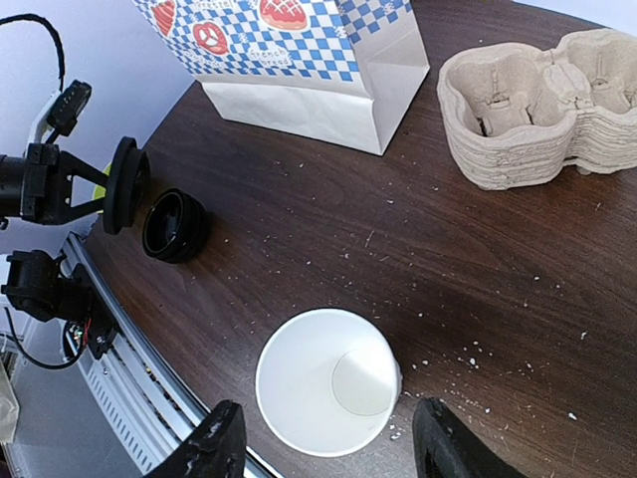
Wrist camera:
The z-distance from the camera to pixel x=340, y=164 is 37 centimetres.
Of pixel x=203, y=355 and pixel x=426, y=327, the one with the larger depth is pixel x=203, y=355.
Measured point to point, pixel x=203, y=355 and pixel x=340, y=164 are 26 centimetres apart.
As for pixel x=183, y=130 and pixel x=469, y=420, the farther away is pixel x=183, y=130.
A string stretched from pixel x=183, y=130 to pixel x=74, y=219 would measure 32 centimetres.
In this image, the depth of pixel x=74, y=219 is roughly 25 centimetres.
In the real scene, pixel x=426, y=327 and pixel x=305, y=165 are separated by 23 centimetres, point to point.
